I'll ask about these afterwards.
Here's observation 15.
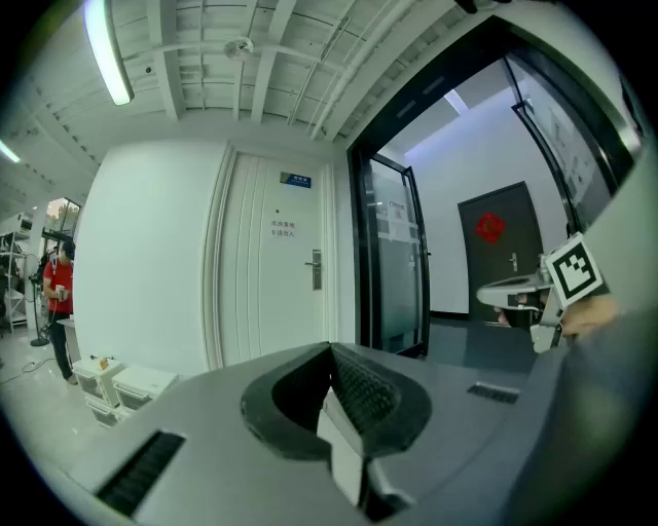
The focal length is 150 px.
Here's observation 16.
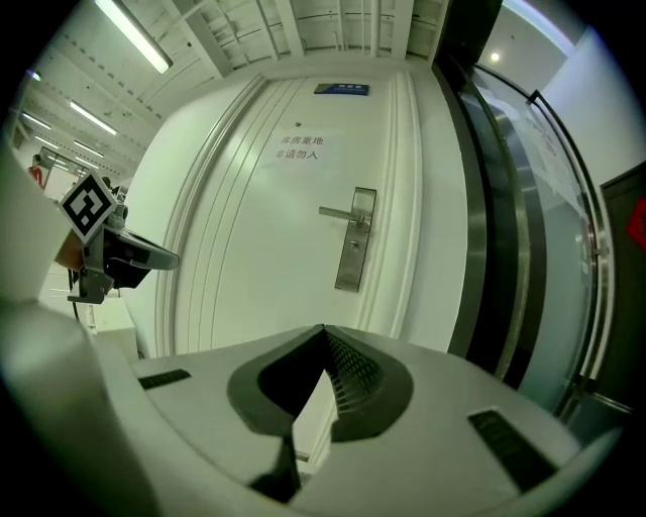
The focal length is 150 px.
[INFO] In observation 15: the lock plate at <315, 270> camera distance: 1.31 m
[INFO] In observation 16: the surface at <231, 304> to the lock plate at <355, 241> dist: 0.50 m
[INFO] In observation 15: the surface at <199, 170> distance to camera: 0.93 m
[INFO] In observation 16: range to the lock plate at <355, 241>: 0.46 m
